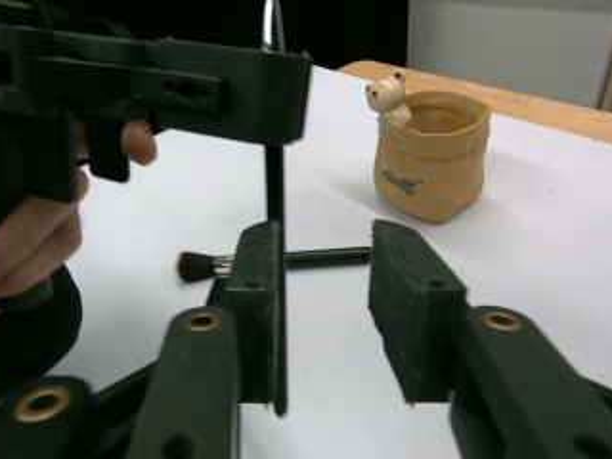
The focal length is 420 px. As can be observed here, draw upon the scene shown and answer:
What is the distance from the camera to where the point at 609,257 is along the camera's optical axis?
27.4 cm

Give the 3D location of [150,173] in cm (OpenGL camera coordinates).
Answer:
(-17.7, 6.4, -46.4)

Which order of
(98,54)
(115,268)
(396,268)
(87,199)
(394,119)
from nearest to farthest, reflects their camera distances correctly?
(396,268) < (98,54) < (394,119) < (115,268) < (87,199)

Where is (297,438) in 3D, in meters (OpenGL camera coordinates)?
(-0.005, -0.108, -0.214)

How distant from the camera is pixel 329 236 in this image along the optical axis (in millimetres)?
332

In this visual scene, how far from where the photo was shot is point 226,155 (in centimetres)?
46.7

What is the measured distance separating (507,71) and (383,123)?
135.4 cm

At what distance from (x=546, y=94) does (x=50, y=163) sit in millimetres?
1560

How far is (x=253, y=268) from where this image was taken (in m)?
0.08

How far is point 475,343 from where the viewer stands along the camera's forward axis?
0.07m

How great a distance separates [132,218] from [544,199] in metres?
0.36

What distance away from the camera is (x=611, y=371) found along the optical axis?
217 millimetres

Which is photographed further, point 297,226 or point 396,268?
point 297,226

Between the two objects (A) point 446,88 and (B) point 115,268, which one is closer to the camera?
(B) point 115,268

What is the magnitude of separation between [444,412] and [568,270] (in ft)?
0.43

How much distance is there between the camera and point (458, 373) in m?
0.07

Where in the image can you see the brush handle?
(274, 192)

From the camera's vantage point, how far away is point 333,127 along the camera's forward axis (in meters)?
0.48
